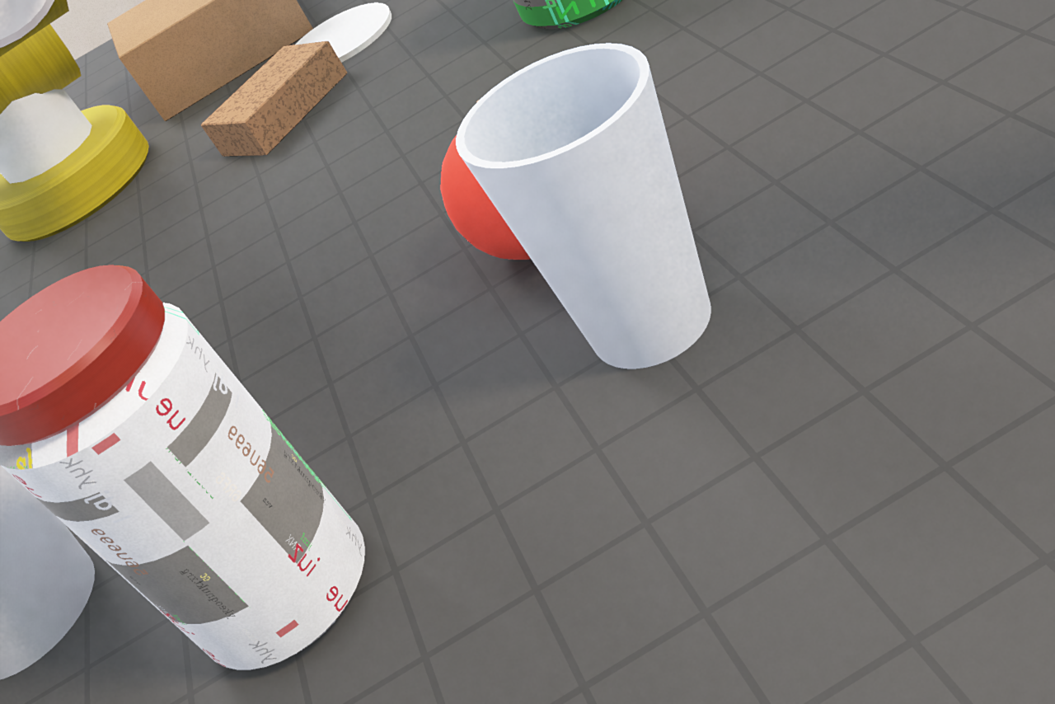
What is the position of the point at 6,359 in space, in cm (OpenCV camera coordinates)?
(-14.8, 0.2, 30.3)

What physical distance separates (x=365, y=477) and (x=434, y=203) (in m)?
0.184

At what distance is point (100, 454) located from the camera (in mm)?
293

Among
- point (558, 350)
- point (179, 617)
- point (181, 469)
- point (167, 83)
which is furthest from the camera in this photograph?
point (167, 83)

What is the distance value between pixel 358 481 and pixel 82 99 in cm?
68.2

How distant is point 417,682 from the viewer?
0.334 metres

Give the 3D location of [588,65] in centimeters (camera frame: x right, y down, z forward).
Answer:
(2.1, -9.9, 37.2)

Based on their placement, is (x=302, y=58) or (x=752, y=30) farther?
(x=302, y=58)

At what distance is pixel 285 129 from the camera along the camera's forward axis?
2.275 ft

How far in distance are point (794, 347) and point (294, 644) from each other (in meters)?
0.197

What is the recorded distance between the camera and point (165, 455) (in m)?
0.303

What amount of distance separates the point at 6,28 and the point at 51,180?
1.104 feet

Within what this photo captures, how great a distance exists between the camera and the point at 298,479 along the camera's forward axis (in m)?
0.348

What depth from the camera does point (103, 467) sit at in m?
0.296

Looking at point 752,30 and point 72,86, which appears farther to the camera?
point 72,86

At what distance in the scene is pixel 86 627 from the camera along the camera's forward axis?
1.375 feet

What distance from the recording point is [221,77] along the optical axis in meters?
0.812

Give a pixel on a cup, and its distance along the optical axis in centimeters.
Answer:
(594, 198), 33.8 centimeters

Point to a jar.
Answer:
(171,469)
